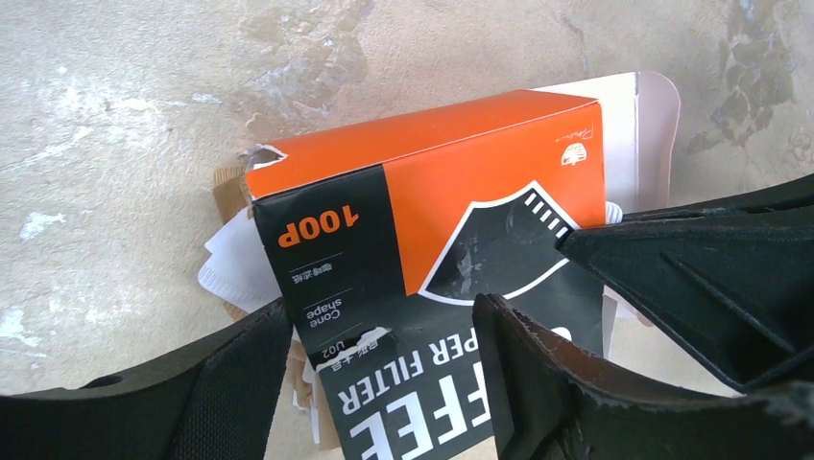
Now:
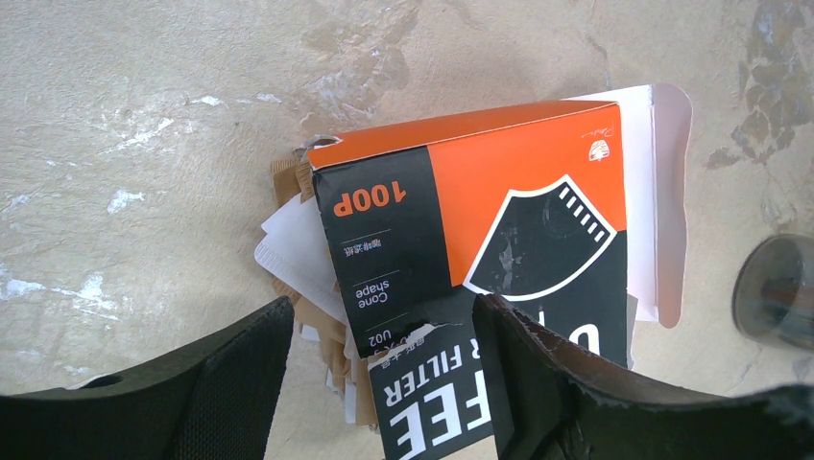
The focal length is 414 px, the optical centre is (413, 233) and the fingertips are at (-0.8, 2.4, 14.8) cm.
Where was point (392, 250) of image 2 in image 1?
[343, 271]
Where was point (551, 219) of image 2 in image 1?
[515, 226]
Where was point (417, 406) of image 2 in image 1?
[379, 417]
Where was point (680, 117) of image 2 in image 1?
[666, 110]
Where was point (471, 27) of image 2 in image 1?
[435, 9]
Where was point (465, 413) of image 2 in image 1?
[434, 425]
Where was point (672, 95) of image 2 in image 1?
[659, 86]
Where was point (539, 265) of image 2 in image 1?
[501, 270]
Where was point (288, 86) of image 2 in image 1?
[228, 84]
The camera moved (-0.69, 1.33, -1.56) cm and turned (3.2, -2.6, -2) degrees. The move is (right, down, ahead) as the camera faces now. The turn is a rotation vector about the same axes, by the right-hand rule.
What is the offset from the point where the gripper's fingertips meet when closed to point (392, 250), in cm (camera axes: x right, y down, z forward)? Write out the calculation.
In image 1: (343, 271)
Lens distortion: small
Without the rotation = (343, 271) rotated by (-3.2, 2.6, 2) degrees = (360, 292)
Disparity in y = 292 - 250 = 42 px
Pixels from centre = 292 - 233 = 59 px
Depth = (focal length · move down - pixels from centre · move ahead) / disparity = (414 · 1.33 - 59 · (-1.56)) / 42 = (550.62 - (-92.04)) / 42 = 642.66 / 42 = 15.3 cm
Right of the camera = (x - centre x) · depth / focal length = (392 - 413) · 15.3 / 414 = -0.8 cm
Down from the camera = (y - centre y) · depth / focal length = (250 - 233) · 15.3 / 414 = 0.6 cm
Offset = (right, down, depth) - fingertips = (-0.8, 0.6, 15.3) - (-0.8, 2.4, 14.8) = (0.0, -1.8, 0.5) cm
Would closing now pinch that exact spot? no
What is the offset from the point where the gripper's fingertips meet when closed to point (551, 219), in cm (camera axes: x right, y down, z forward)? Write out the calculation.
In image 1: (515, 226)
Lens distortion: small
Without the rotation = (515, 226) rotated by (-3.2, 2.6, 2) degrees = (535, 253)
Disparity in y = 253 - 219 = 34 px
Pixels from centre = 253 - 233 = 20 px
Depth = (focal length · move down - pixels from centre · move ahead) / disparity = (414 · 1.33 - 20 · (-1.56)) / 34 = (550.62 - (-31.2)) / 34 = 581.82 / 34 = 17.1 cm
Right of the camera = (x - centre x) · depth / focal length = (551 - 413) · 17.1 / 414 = 5.7 cm
Down from the camera = (y - centre y) · depth / focal length = (219 - 233) · 17.1 / 414 = -0.6 cm
Offset = (right, down, depth) - fingertips = (5.7, -0.6, 17.1) - (-0.8, 2.4, 14.8) = (6.5, -3.0, 2.3) cm
Would closing now pinch that exact spot? no
